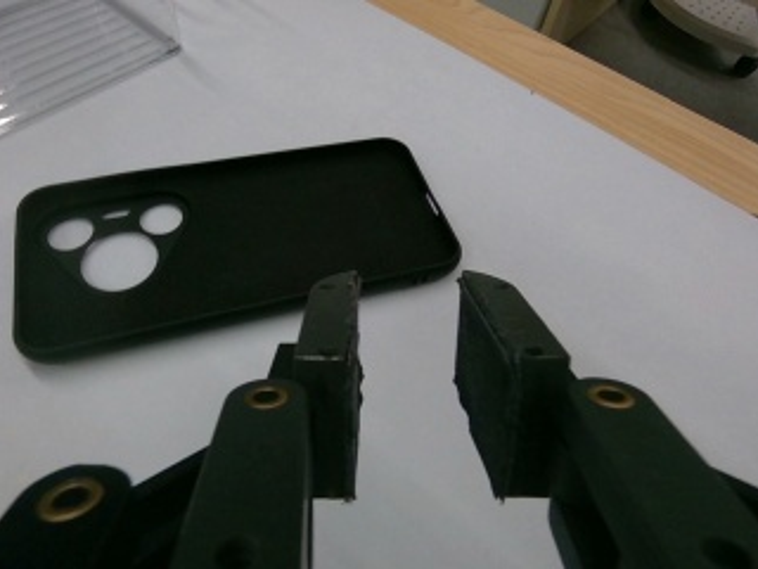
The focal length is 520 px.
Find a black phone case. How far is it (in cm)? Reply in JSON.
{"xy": [299, 216], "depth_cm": 22.3}
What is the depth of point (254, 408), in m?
0.068
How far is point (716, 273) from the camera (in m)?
0.227
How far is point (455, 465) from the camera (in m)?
0.172
